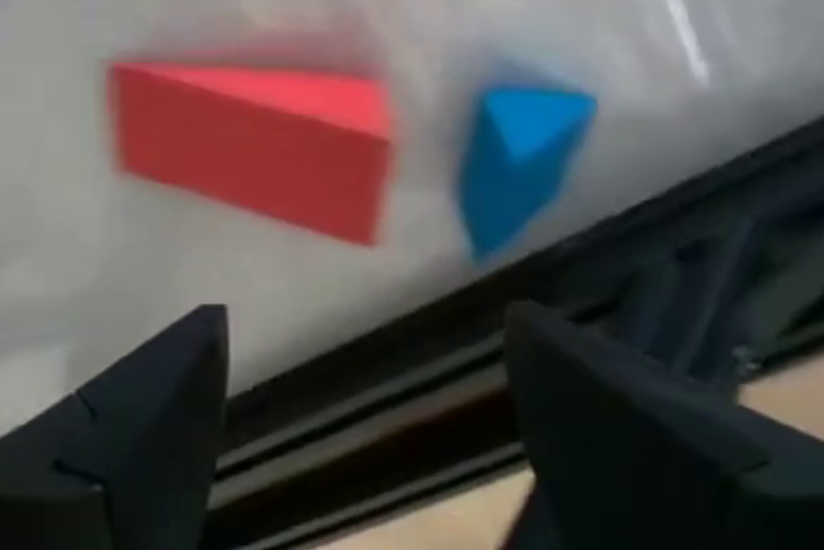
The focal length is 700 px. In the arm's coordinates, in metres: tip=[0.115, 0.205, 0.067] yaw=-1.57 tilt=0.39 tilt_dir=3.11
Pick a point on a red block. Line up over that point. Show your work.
Red block: at (270, 139)
Going straight down, the gripper lands at: (371, 118)
Gap right in the picture ≈ -0.022 m
Gap up in the picture ≈ -0.006 m
Picture right, in the arm's axes = (cos(yaw), sin(yaw)) = (cos(-1.57), sin(-1.57)) = (0.001, -1.000)
Picture up, in the arm's axes = (-sin(yaw), cos(yaw)) = (1.000, 0.001)
Move = gap right * picture right + gap up * picture up = -0.022 * (0.001, -1.000) + (-0.006) * (1.000, 0.001) = (-0.006, 0.022) m
Goal = tip + move = (0.115, 0.205) + (-0.006, 0.022) = (0.109, 0.227) m
Distance to move = sqrt((-0.006)^2 + 0.022^2) = 0.023 m
Already lined up (within 0.02 m)? 0.023 >= 0.02, so no
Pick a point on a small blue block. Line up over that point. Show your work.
Small blue block: at (529, 119)
Going straight down, the gripper lands at: (371, 118)
Gap right in the picture ≈ 0.036 m
Gap up in the picture ≈ -0.003 m
Picture right, in the arm's axes = (cos(yaw), sin(yaw)) = (cos(-1.57), sin(-1.57)) = (0.001, -1.000)
Picture up, in the arm's axes = (-sin(yaw), cos(yaw)) = (1.000, 0.001)
Move = gap right * picture right + gap up * picture up = 0.036 * (0.001, -1.000) + (-0.003) * (1.000, 0.001) = (-0.003, -0.036) m
Goal = tip + move = (0.115, 0.205) + (-0.003, -0.036) = (0.112, 0.169) m
Distance to move = sqrt((-0.003)^2 + (-0.036)^2) = 0.036 m
Already lined up (within 0.02 m)? 0.036 >= 0.02, so no
